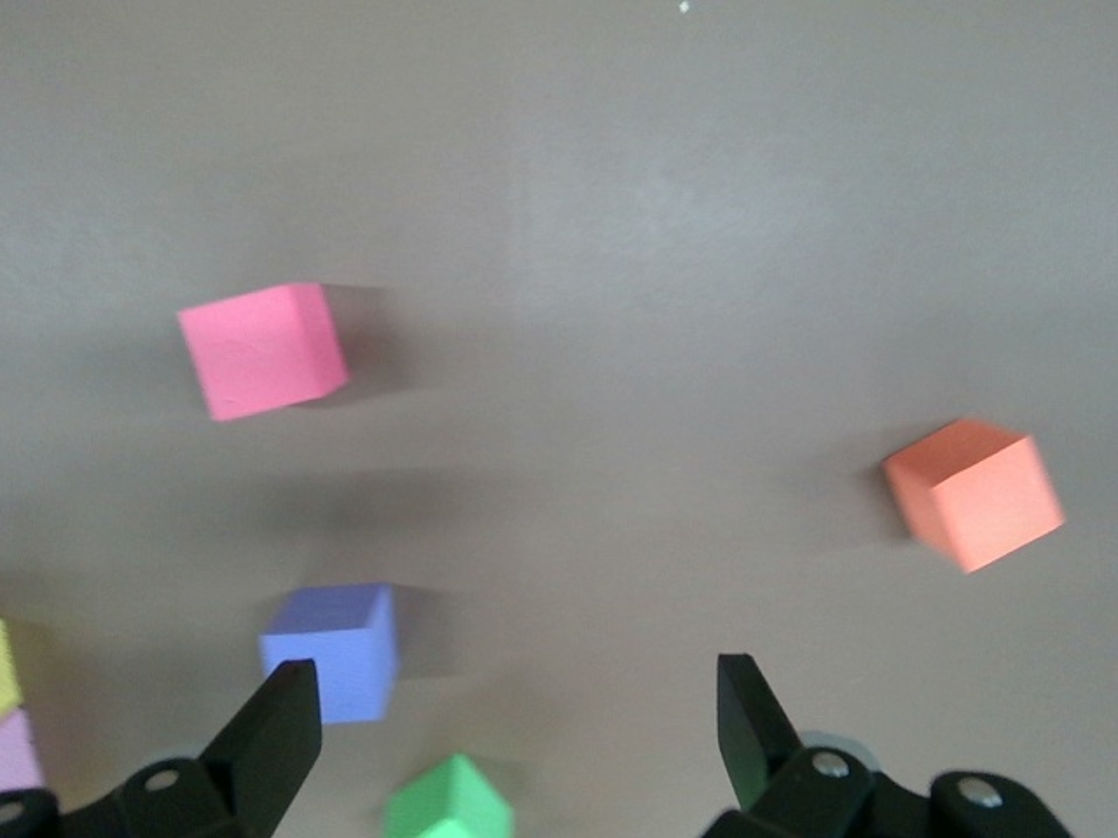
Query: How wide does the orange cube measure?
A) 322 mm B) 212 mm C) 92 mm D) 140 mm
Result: C) 92 mm
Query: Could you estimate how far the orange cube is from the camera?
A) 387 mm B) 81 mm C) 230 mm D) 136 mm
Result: A) 387 mm
